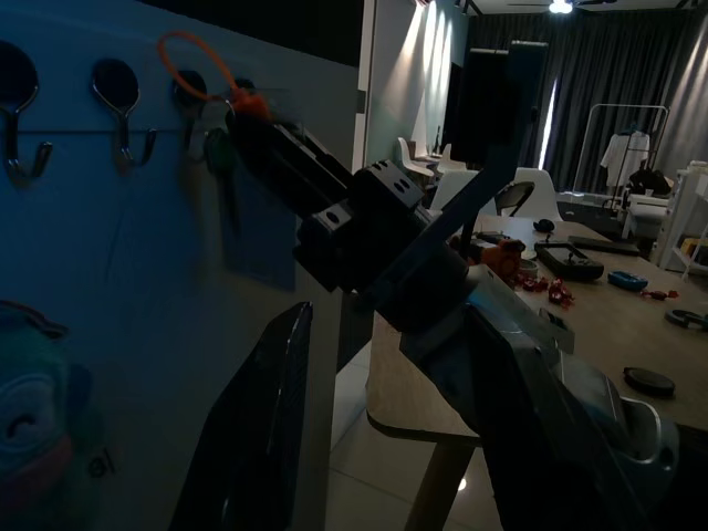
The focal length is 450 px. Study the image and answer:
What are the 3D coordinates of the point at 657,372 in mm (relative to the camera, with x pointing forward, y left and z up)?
(623, -417, -150)

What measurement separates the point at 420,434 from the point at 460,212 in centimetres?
33.7

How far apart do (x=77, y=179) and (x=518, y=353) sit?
189 mm

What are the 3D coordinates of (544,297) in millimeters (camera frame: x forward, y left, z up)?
(852, -354, -62)

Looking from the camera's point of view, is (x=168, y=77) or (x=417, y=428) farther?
(x=417, y=428)

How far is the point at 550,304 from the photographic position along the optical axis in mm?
822

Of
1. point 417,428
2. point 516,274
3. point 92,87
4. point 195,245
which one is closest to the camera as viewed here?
point 92,87

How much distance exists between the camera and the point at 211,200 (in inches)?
10.23

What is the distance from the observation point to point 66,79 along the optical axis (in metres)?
0.178

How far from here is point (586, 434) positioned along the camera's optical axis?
0.226 feet

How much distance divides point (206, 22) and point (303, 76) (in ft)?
0.340

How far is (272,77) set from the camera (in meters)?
0.290

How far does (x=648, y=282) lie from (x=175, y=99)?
103.9cm

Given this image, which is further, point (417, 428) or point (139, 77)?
point (417, 428)

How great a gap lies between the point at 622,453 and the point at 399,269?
13.5cm

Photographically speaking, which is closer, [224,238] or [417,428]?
[224,238]

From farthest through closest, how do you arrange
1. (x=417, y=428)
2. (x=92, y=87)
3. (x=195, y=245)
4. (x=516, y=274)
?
(x=516, y=274) → (x=417, y=428) → (x=195, y=245) → (x=92, y=87)

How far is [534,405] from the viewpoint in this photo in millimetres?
73

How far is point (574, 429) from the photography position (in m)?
0.069

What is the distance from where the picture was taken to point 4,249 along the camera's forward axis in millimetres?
170

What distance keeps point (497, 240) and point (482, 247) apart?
6.9 cm

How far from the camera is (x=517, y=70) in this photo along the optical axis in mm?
163

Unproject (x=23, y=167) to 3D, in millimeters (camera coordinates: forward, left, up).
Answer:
(170, 127, 37)
